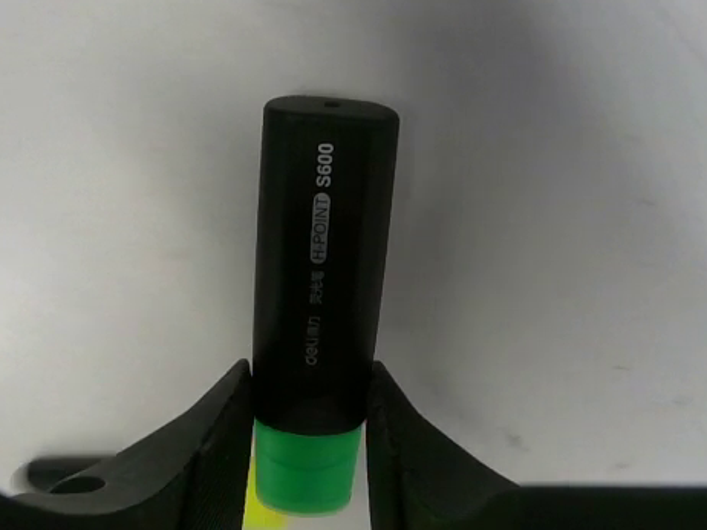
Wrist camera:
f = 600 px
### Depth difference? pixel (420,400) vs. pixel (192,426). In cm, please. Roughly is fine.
8 centimeters

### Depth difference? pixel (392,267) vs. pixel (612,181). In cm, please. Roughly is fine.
2 centimeters

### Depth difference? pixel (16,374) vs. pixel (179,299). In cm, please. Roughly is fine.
4 centimeters

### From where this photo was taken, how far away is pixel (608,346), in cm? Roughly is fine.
15 centimeters

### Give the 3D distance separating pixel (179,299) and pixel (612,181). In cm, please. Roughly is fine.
12 centimeters

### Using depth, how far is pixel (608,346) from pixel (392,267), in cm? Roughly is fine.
6 centimeters

